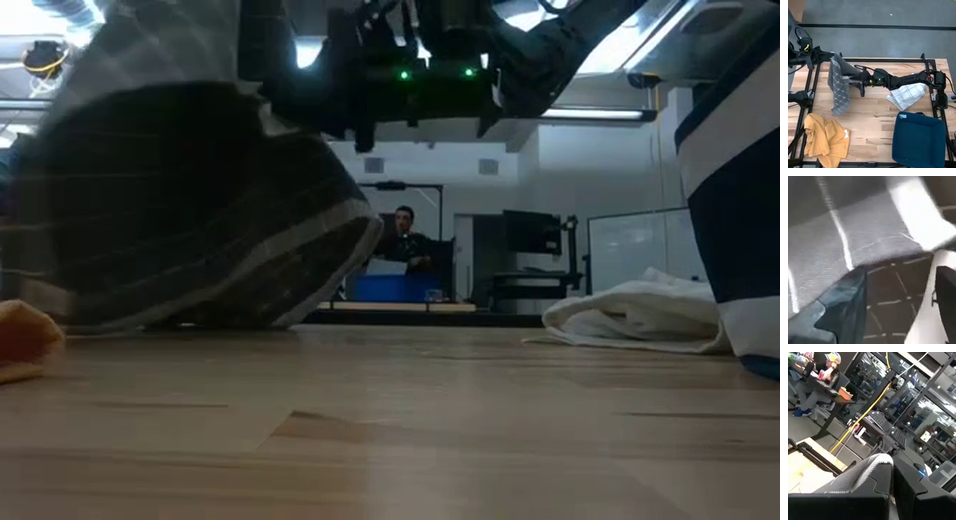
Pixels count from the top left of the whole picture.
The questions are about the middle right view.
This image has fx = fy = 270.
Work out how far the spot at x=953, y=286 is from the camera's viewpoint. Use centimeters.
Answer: Close to 8.9 centimeters.
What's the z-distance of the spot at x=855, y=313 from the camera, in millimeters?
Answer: Around 82 millimeters.
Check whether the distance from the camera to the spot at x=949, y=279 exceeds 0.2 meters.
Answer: No.
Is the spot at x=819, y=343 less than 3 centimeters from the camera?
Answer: No.
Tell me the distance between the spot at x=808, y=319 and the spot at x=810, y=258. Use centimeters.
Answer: approx 5.7 centimeters
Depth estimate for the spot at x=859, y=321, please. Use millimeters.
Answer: Estimated at 91 millimeters.
